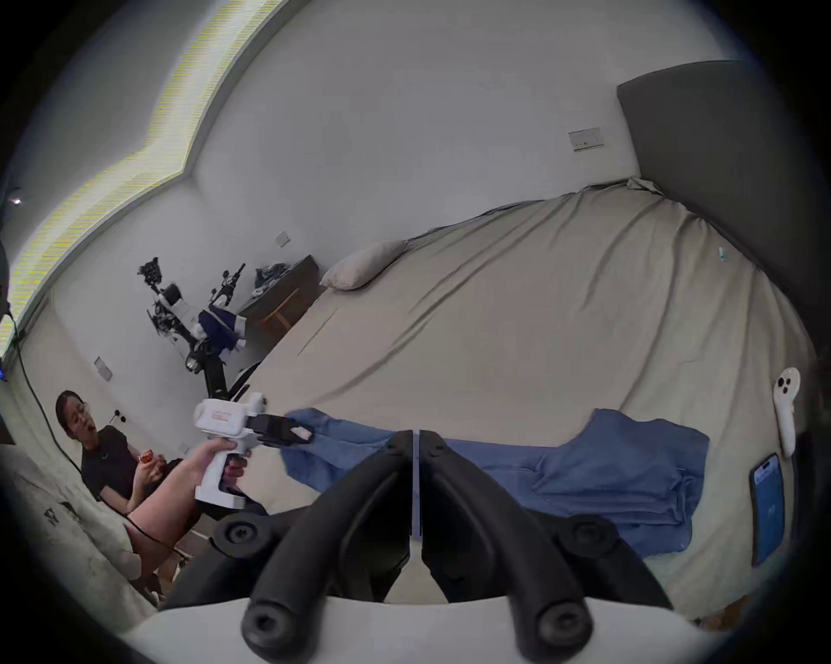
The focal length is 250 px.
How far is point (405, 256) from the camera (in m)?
1.258
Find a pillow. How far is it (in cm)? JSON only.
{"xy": [359, 268], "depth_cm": 114.8}
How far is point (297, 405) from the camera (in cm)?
65.5
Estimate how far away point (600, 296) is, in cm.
42.1
